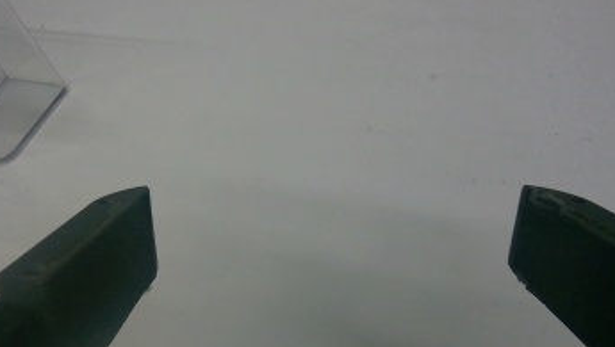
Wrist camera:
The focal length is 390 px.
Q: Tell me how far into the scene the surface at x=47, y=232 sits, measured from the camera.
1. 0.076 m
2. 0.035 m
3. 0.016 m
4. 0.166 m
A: 4.
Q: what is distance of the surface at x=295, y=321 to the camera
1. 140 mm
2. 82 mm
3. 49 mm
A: 1.
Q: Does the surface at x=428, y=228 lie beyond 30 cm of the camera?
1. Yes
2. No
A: 2.
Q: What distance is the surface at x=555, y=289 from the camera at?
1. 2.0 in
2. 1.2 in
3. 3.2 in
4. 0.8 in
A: 3.
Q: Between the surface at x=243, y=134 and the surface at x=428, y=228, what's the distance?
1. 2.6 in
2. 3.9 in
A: 2.
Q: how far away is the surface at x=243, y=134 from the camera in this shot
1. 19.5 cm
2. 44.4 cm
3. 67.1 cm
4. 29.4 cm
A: 1.
